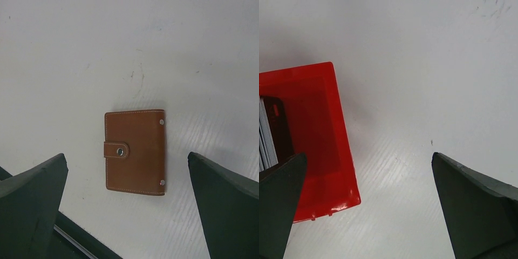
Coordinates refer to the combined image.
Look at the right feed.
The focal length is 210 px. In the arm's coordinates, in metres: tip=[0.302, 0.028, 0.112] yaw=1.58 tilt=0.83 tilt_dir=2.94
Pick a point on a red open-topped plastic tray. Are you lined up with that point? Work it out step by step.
Red open-topped plastic tray: at (326, 135)
Where the gripper would land if it went straight down: (347, 139)
Error right in the picture ≈ -0.025 m
Error up in the picture ≈ 0.006 m
Picture right, in the arm's axes = (cos(yaw), sin(yaw)) = (cos(1.58), sin(1.58)) = (-0.009, 1.000)
Picture up, in the arm's axes = (-sin(yaw), cos(yaw)) = (-1.000, -0.009)
Move = error right · picture right + error up · picture up = -0.025 · (-0.009, 1.000) + 0.006 · (-1.000, -0.009) = (-0.006, -0.025) m
Goal = tip + move = (0.302, 0.028) + (-0.006, -0.025) = (0.296, 0.003) m
Distance to move = √((-0.006)² + (-0.025)²) = 0.026 m
Lined up (within 0.02 m)? 0.026 ≥ 0.02, so no
